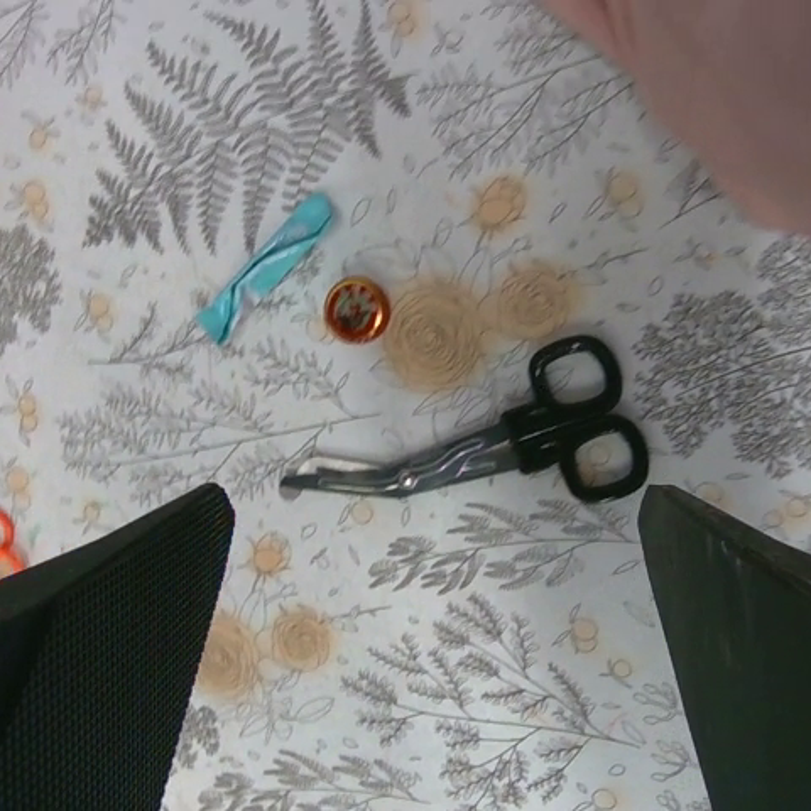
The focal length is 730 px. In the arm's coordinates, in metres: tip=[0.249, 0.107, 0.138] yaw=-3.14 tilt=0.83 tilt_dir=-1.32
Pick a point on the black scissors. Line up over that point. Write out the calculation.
Black scissors: pixel (534, 440)
Spot straight below the gripper: (529, 435)
Offset right in the picture ≈ 0.002 m
Offset up in the picture ≈ -0.002 m
Picture right, in the arm's axes = (cos(yaw), sin(yaw)) = (cos(-3.14), sin(-3.14)) = (-1.000, -0.002)
Picture up, in the arm's axes = (-sin(yaw), cos(yaw)) = (0.002, -1.000)
Move = offset right × picture right + offset up × picture up = 0.002 × (-1.000, -0.002) + (-0.002) × (0.002, -1.000) = (-0.002, 0.002) m
Goal = tip + move = (0.249, 0.107) + (-0.002, 0.002) = (0.247, 0.109) m
Distance to move = √((-0.002)² + 0.002²) = 0.003 m
Already lined up (within 0.02 m)? 0.003 < 0.02, so yes
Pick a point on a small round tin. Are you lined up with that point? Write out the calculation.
Small round tin: pixel (355, 304)
Spot straight below the gripper: (529, 435)
Offset right in the picture ≈ -0.068 m
Offset up in the picture ≈ 0.050 m
Picture right, in the arm's axes = (cos(yaw), sin(yaw)) = (cos(-3.14), sin(-3.14)) = (-1.000, -0.002)
Picture up, in the arm's axes = (-sin(yaw), cos(yaw)) = (0.002, -1.000)
Move = offset right × picture right + offset up × picture up = -0.068 × (-1.000, -0.002) + 0.050 × (0.002, -1.000) = (0.068, -0.050) m
Goal = tip + move = (0.249, 0.107) + (0.068, -0.050) = (0.317, 0.057) m
Distance to move = √(0.068² + (-0.050)²) = 0.084 m
Lined up (within 0.02 m)? 0.084 ≥ 0.02, so no
